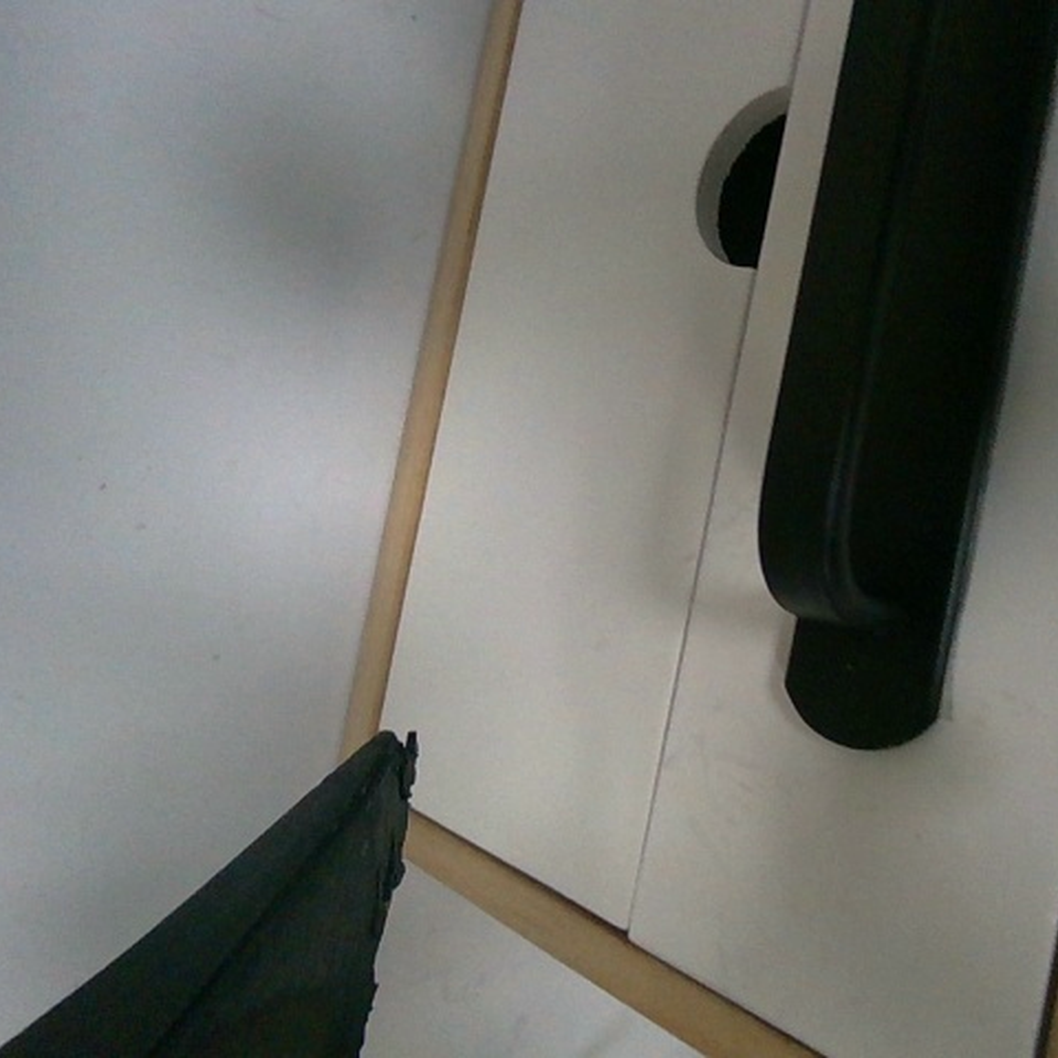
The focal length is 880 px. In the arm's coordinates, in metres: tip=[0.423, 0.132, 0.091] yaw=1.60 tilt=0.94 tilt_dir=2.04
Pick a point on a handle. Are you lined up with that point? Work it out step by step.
Handle: at (909, 287)
Where the gripper would land, going straight down: (106, 540)
Offset right in the picture ≈ 0.049 m
Offset up in the picture ≈ 0.054 m
Picture right, in the arm's axes = (cos(yaw), sin(yaw)) = (cos(1.60), sin(1.60)) = (-0.029, 1.000)
Picture up, in the arm's axes = (-sin(yaw), cos(yaw)) = (-1.000, -0.029)
Move = offset right × picture right + offset up × picture up = 0.049 × (-0.029, 1.000) + 0.054 × (-1.000, -0.029) = (-0.055, 0.047) m
New position = tip + move = (0.423, 0.132) + (-0.055, 0.047) = (0.368, 0.179) m
Length of the move = √((-0.055)² + 0.047²) = 0.072 m
Lined up (within 0.02 m)? 0.072 ≥ 0.02, so no
